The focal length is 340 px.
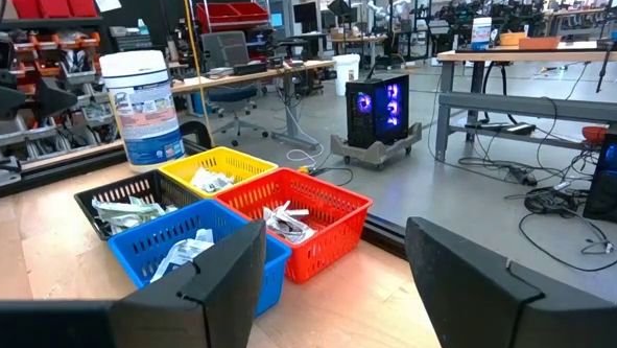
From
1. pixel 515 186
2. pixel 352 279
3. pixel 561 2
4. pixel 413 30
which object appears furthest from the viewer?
pixel 413 30

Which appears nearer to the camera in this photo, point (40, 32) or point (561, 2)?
point (40, 32)

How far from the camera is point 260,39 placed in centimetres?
653.5

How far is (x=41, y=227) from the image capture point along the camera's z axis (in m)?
0.478

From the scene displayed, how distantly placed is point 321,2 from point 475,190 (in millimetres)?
4626

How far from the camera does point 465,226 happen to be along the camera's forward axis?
6.383ft

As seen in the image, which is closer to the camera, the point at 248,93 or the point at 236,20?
the point at 248,93

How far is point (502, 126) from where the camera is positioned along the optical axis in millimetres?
2656

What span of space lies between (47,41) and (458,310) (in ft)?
8.664

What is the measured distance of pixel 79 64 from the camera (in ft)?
6.857

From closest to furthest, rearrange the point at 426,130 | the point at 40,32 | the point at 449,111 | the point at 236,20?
the point at 40,32
the point at 449,111
the point at 426,130
the point at 236,20

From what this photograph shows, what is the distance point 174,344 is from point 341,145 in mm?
2966

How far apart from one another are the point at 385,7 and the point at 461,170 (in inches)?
141.61

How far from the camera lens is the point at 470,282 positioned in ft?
0.237

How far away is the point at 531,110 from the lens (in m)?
2.094

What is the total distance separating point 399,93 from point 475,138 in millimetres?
907

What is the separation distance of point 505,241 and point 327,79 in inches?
178.22

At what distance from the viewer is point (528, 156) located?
273.8cm

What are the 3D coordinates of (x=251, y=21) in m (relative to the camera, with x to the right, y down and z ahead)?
(-1.115, -2.953, 6.485)

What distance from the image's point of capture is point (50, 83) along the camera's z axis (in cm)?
52.1

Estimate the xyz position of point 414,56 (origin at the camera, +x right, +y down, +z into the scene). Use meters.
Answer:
(1.719, -1.890, 5.468)

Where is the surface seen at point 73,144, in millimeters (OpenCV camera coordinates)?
(-1597, -199, 2237)

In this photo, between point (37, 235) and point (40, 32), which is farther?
point (40, 32)
